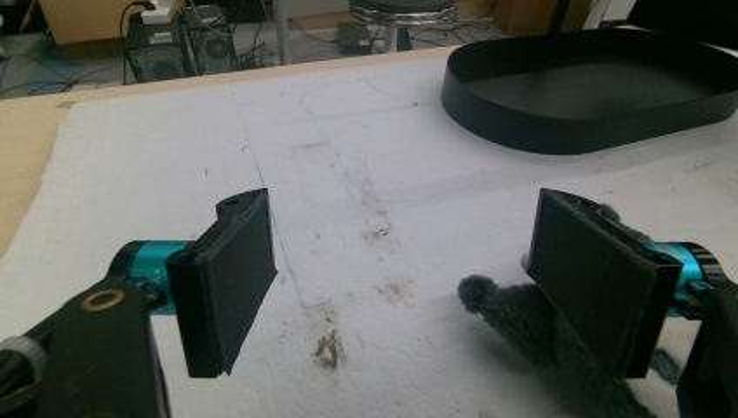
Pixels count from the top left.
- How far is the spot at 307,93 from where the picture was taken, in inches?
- about 13.5 inches
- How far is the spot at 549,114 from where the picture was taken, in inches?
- about 12.9 inches
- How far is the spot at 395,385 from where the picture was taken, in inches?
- about 6.0 inches
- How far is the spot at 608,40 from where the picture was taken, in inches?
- about 16.3 inches
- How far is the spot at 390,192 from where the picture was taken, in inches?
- about 9.5 inches
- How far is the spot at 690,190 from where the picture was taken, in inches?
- about 9.9 inches
